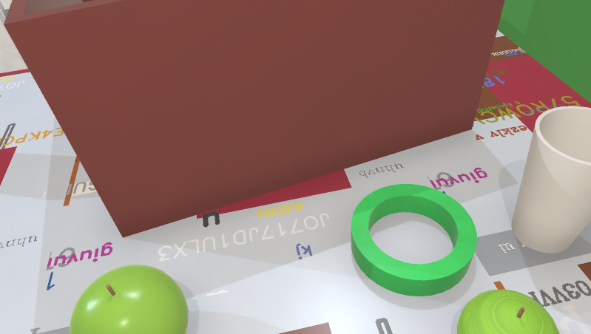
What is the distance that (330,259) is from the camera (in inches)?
15.28

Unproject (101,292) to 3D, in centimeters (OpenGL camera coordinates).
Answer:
(-13.2, -8.5, -29.5)

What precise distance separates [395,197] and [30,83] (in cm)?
58.4

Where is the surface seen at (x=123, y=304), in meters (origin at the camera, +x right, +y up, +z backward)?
(-0.114, -0.091, -0.287)

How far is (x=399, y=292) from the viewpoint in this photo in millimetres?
357

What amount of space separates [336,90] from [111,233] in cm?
26.2

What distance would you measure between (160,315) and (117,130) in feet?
0.497

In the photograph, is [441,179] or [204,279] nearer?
[204,279]

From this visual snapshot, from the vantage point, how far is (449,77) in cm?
43.9

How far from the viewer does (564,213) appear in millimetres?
336

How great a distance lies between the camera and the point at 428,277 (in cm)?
34.1

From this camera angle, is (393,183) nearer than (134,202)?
No

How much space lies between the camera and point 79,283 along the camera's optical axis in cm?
39.0

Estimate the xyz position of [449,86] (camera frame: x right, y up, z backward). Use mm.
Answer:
(159, 83, -448)

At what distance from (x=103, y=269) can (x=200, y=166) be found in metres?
0.130

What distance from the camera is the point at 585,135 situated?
0.350 metres

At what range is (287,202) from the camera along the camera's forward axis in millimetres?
442

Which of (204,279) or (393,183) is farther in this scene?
(393,183)

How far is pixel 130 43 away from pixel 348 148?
23.6cm

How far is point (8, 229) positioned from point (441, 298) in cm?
42.5

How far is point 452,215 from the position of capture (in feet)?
1.260
